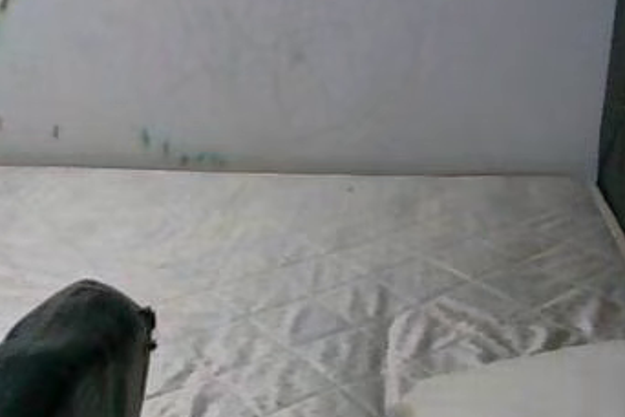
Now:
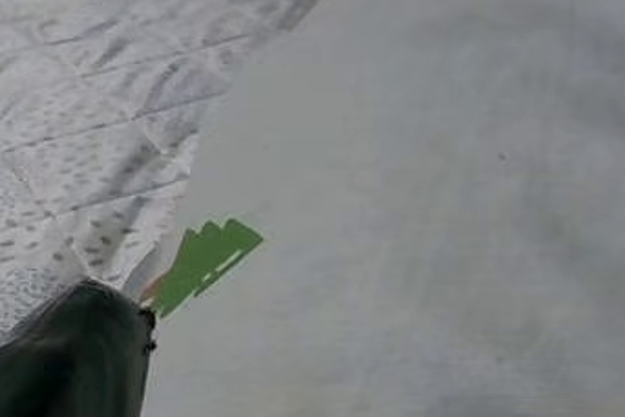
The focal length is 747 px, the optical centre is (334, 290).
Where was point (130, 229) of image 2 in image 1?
out of view
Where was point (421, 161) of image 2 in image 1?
out of view
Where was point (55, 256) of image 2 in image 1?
out of view
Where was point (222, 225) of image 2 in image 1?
out of view
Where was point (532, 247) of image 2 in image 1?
out of view
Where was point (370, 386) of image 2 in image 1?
out of view
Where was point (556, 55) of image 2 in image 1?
out of view
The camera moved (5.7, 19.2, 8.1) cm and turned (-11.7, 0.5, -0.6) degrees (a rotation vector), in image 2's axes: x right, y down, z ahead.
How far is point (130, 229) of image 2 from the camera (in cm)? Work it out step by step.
Same point in image 1: out of view, so can't triangulate
Depth by eye ≈ 47.0 cm
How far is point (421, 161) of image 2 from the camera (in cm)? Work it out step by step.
Same point in image 1: out of view, so can't triangulate
Depth by eye ≈ 19.6 cm
